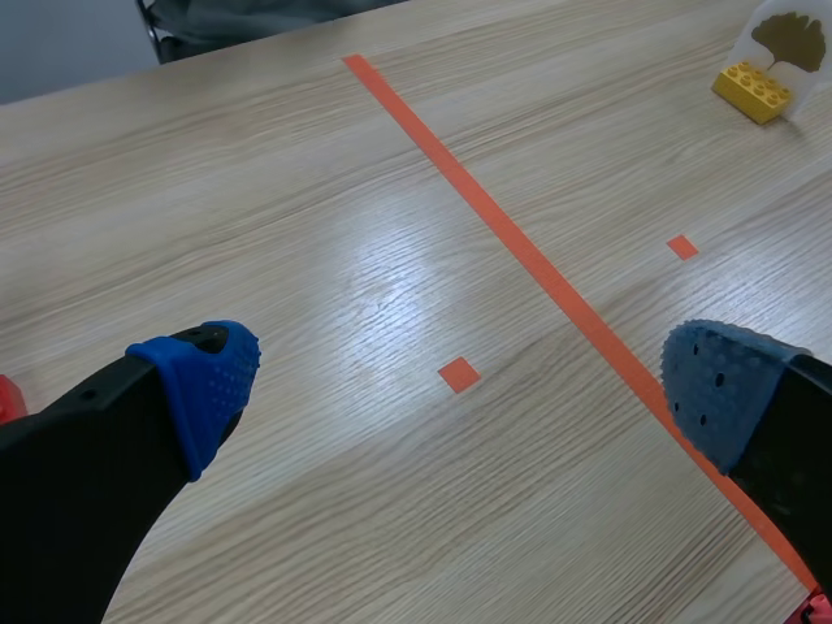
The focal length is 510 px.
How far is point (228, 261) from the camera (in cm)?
34.9
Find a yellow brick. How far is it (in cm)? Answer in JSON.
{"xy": [744, 85], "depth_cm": 47.2}
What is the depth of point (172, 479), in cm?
8.8
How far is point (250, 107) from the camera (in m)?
0.426
